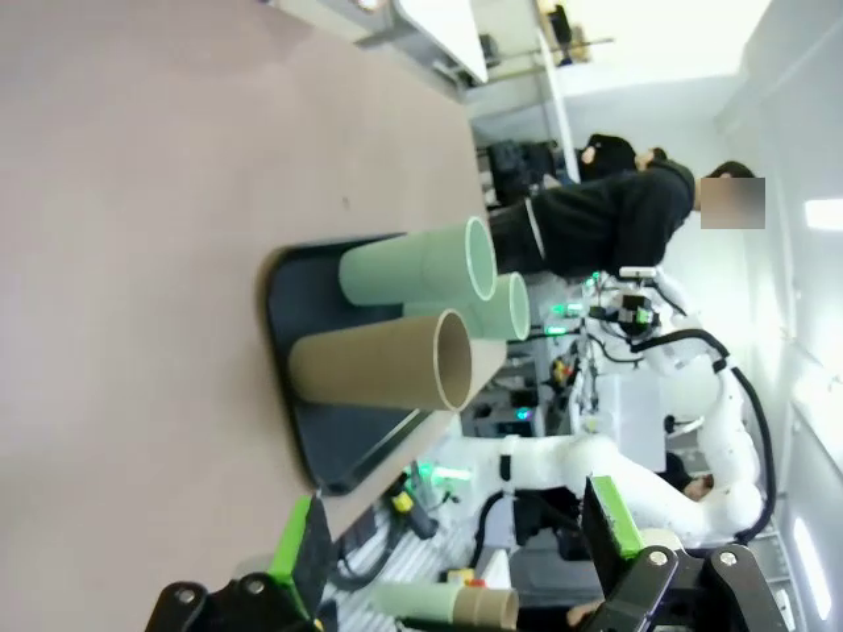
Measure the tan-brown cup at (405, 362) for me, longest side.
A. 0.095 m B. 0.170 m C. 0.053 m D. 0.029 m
B. 0.170 m

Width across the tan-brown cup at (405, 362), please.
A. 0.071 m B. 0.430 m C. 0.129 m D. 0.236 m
A. 0.071 m

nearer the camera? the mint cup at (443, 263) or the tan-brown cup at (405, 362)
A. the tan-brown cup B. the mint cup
A. the tan-brown cup

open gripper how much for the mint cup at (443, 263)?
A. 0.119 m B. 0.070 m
B. 0.070 m

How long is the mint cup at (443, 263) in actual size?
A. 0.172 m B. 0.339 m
A. 0.172 m

